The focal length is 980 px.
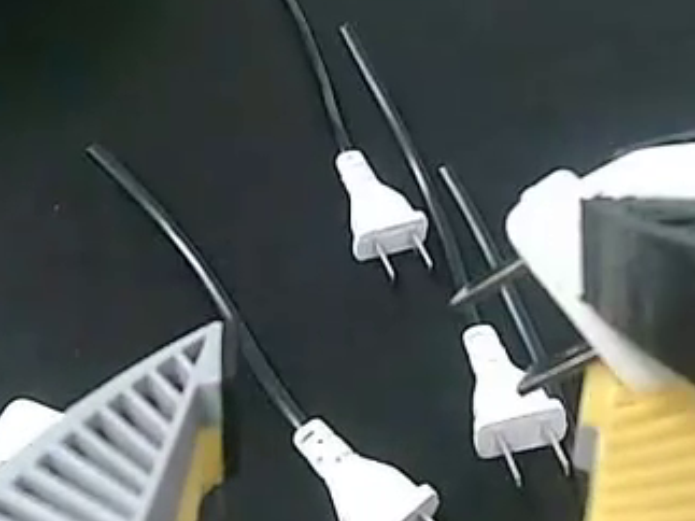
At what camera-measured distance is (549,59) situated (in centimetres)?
38.6

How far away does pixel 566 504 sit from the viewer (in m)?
0.262

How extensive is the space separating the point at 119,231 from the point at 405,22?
0.514 feet

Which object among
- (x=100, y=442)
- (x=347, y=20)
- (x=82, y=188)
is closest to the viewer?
(x=100, y=442)

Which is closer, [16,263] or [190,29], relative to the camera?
[16,263]

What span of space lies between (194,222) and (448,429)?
10.8 centimetres

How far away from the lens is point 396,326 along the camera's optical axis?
0.297 metres

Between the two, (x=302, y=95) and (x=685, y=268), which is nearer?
(x=685, y=268)

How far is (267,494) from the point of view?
26.0 cm

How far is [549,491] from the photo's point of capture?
26.4 cm

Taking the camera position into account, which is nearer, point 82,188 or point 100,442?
point 100,442

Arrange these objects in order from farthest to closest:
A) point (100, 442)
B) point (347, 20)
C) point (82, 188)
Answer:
point (347, 20)
point (82, 188)
point (100, 442)

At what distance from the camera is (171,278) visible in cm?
30.5

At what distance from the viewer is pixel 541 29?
39.9cm

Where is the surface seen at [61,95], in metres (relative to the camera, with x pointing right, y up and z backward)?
(-0.109, 0.062, -0.362)

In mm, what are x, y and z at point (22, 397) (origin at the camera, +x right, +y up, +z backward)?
(-91, -38, -275)

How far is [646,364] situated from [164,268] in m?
0.216

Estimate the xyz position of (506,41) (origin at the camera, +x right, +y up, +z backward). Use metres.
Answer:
(0.064, 0.088, -0.393)

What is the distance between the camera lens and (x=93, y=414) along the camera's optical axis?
0.351ft

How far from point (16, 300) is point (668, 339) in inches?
9.20

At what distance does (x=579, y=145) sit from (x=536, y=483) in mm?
136

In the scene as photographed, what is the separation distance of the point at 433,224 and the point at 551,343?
0.056 meters

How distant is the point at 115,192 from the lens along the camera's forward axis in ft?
1.080
